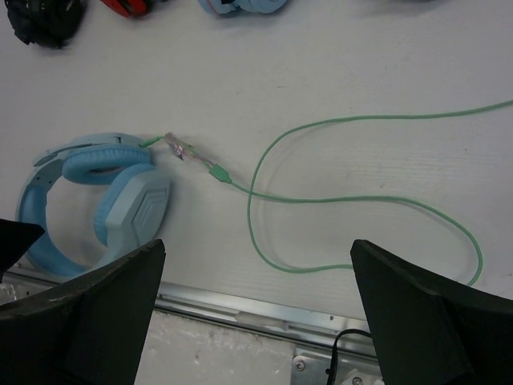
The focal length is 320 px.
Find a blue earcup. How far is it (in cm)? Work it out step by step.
Pixel: (94, 164)
Opposite edges: (63, 168), (150, 161)
Apparent size = sqrt((150 - 63)^2 + (168 - 161)^2) = 87 px
Real size: about 11.0 cm
Depth = focal length * real size / apparent size = 320 * 11.0 / 87 = 40.5 cm
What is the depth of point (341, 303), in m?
0.349
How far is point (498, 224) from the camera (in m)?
0.307
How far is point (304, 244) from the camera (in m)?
0.373
